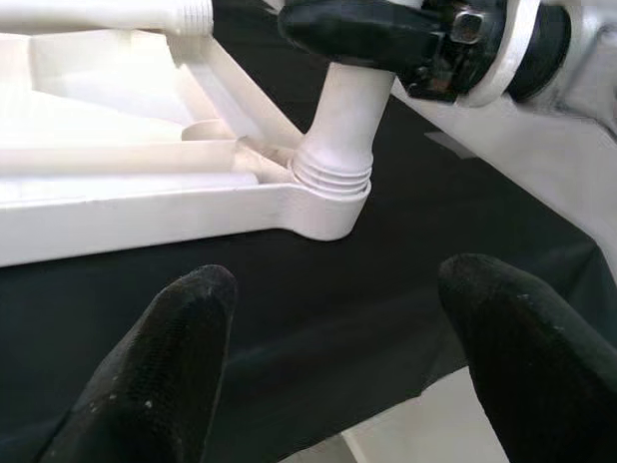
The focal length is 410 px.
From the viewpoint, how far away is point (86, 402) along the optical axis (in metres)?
0.059

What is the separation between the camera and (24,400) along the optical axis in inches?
6.28

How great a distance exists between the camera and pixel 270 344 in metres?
0.213

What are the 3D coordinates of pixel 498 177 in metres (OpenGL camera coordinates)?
(0.191, 0.055, -0.405)

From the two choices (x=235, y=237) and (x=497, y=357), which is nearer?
(x=497, y=357)

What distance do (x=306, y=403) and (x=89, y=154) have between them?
7.47 inches

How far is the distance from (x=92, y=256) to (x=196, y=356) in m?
0.173

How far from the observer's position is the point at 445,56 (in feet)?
0.605

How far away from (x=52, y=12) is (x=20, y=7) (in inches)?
0.86

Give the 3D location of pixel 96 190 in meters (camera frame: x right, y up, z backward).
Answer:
(-0.110, 0.021, -0.210)

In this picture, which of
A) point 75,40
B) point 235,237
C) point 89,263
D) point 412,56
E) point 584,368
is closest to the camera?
point 584,368

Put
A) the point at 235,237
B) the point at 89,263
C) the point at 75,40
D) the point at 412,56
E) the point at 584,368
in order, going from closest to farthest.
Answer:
1. the point at 584,368
2. the point at 412,56
3. the point at 89,263
4. the point at 235,237
5. the point at 75,40

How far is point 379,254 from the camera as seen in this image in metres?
0.270

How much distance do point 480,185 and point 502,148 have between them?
7.9cm

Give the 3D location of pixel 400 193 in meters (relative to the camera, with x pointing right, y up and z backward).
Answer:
(0.077, 0.032, -0.340)

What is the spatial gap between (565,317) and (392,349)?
20.0 centimetres

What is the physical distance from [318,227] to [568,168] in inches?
10.98

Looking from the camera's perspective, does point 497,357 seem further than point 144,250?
No

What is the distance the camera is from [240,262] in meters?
0.237

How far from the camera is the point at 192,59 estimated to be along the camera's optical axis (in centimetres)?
42.8

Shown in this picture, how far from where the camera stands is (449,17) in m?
0.175

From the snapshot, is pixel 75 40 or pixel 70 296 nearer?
pixel 70 296

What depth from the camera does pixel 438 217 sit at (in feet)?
1.066
